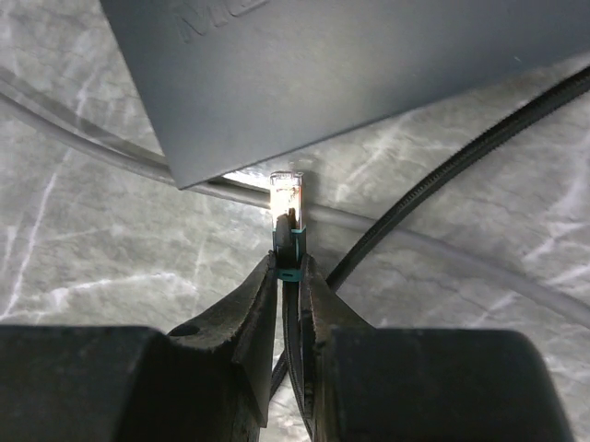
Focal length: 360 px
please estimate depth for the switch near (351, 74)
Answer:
Roughly 0.108 m.
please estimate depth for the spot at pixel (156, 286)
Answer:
Roughly 0.185 m.
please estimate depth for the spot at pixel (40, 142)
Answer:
Roughly 0.176 m.
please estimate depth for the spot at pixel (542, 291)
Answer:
Roughly 0.137 m.
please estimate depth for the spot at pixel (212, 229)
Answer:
Roughly 0.166 m.
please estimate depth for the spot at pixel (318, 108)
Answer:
Roughly 0.114 m.
